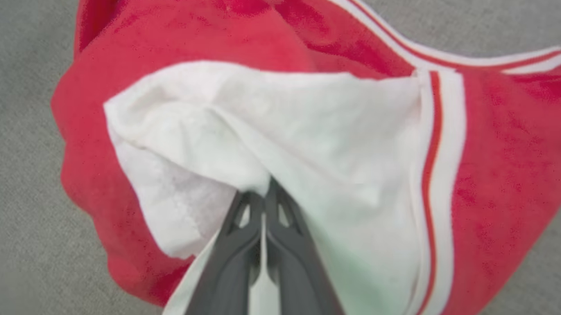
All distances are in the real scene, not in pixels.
how far pixel <453, 30> from pixel <19, 165>
Tell me briefly.
261 millimeters
Length of the straight line joining pixel <166, 39> and pixel <554, 262>? Tell me briefly.
Straight line: 184 millimeters.
Pixel <19, 165> is how far from the camera? Tell me briefly.
That's 194 millimeters.
What distance is pixel <554, 262> from the camera at? Tell me briefly.
142 millimeters, roughly.
